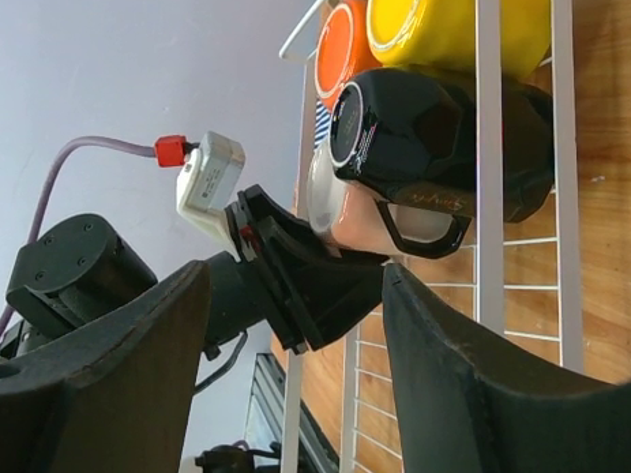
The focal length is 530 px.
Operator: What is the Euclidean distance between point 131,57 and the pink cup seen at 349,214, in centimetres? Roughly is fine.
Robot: 60
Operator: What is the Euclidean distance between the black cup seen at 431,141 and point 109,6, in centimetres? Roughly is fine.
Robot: 68
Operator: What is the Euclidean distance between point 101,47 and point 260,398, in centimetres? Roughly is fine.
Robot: 62
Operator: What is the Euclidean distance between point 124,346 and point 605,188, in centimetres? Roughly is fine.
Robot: 31
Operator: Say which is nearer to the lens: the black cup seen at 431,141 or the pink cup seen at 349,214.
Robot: black cup
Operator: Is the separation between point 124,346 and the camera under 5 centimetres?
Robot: no
